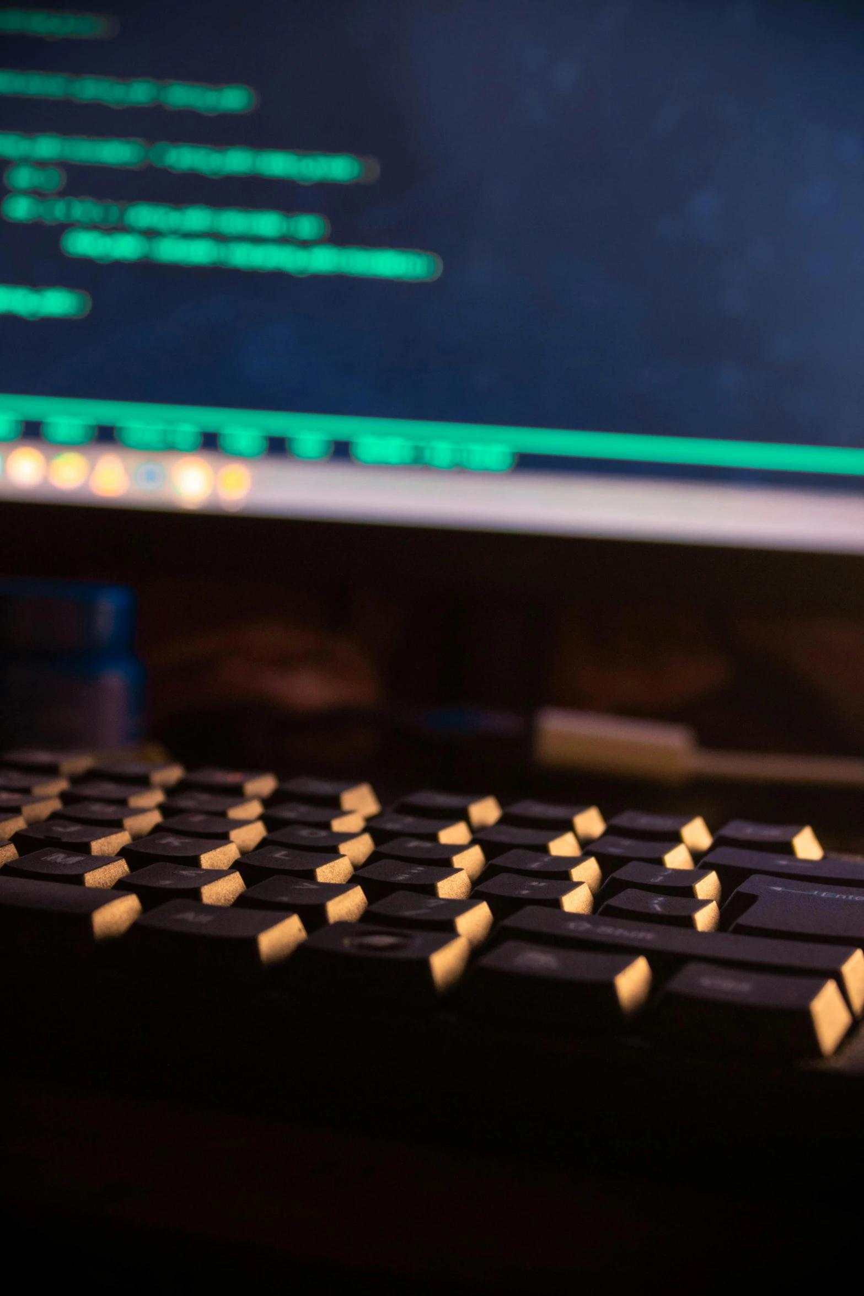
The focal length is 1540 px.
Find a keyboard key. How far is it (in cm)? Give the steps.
Position in the image: (750, 1012)
Edge pixels: (654, 1007), (851, 1020)
Span in pixels = sqrt((851 - 654)^2 + (1020 - 1007)^2) = 197 px
True span ≈ 2.2 cm
Distance = focal length * true span / span in pixels = 1540 * 2.2 / 197 = 17.2 cm
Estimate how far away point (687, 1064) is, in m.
0.169
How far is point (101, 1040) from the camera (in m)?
0.188
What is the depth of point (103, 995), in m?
0.187
